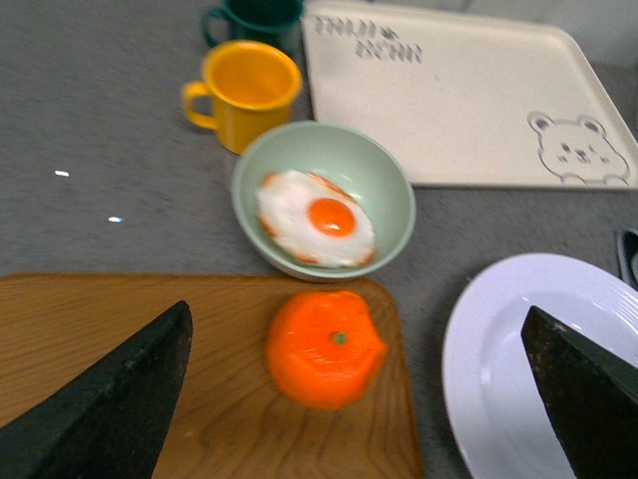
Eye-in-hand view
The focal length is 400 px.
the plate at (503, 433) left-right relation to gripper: right
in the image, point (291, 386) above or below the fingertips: below
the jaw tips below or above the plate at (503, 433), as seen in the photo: above
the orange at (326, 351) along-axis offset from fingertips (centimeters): 8.6
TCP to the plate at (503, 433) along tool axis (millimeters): 95
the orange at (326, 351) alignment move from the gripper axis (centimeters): 0.6 left and 9.7 down
